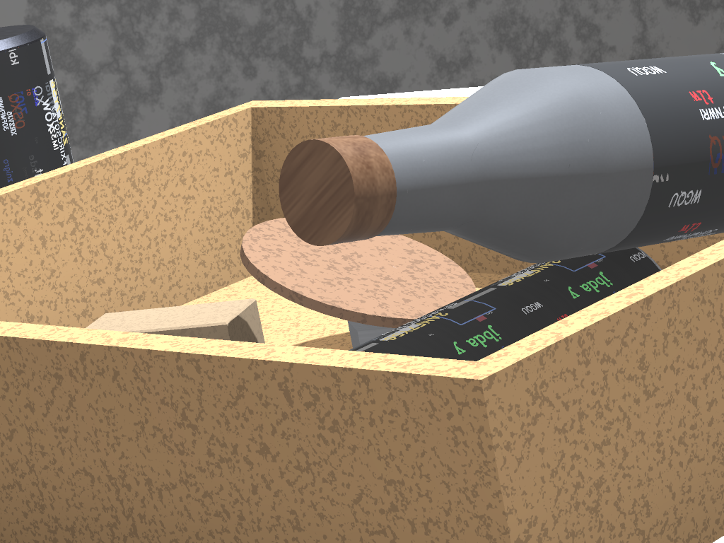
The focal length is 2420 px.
From this vantage point, how far off is the coaster @ (354,275)? Round it.
Somewhere near 89 cm.

Who's closer to the camera, point (392,88) or point (350,515)?
Point (350,515) is the nearer one.

What's the z-distance of point (155,203) from the camera? Round it.
Somewhere near 103 cm.

Is point (720,1) more remote from the camera than point (362,416)? (yes/no)
yes

